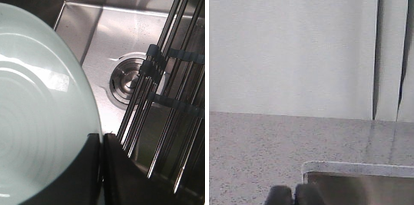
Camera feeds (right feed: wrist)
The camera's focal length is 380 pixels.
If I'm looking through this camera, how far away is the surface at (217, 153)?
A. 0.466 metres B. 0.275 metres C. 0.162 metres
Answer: A
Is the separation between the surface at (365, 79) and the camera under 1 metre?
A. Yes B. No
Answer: A
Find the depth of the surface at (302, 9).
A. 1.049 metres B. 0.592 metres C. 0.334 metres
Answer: B
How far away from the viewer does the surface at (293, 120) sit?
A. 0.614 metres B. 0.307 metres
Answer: A
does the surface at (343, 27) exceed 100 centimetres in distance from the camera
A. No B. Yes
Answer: A
